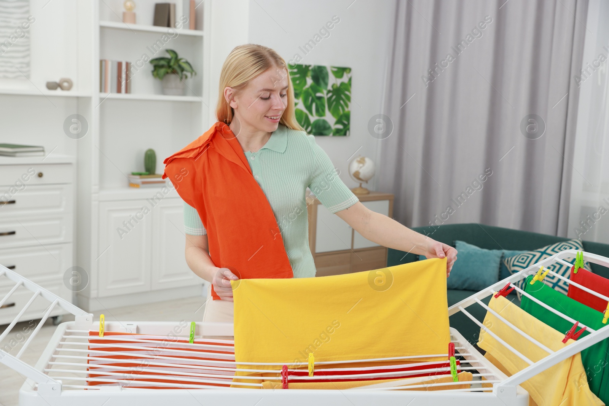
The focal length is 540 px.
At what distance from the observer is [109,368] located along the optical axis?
4.61ft

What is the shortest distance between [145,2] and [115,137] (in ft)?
3.31

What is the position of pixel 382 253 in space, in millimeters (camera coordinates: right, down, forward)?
(608, 396, 4203)

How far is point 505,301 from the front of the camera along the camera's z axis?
5.13ft

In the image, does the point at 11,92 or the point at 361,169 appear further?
the point at 361,169

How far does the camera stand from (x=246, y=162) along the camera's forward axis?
1558 mm

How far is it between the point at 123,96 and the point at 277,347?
2.81m

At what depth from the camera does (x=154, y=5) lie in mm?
3938

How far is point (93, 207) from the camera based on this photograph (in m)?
3.60

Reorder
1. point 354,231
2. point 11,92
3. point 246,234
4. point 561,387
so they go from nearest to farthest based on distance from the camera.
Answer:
point 561,387
point 246,234
point 11,92
point 354,231

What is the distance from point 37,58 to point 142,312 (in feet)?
6.09

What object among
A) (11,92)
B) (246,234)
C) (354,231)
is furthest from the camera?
(354,231)

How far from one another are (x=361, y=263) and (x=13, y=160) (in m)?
2.43

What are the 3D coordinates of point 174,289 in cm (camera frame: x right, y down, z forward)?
(-98, 66, 406)

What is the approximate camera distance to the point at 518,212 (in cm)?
343

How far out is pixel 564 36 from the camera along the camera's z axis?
10.3 feet

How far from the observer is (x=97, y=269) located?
12.0ft

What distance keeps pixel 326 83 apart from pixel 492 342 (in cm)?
296

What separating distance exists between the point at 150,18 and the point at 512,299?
3115 mm

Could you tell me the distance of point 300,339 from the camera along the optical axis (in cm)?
139

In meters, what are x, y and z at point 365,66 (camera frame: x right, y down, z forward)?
(0.50, -1.12, 4.41)

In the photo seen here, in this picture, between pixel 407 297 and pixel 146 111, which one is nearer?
pixel 407 297

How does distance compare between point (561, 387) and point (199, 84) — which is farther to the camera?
point (199, 84)
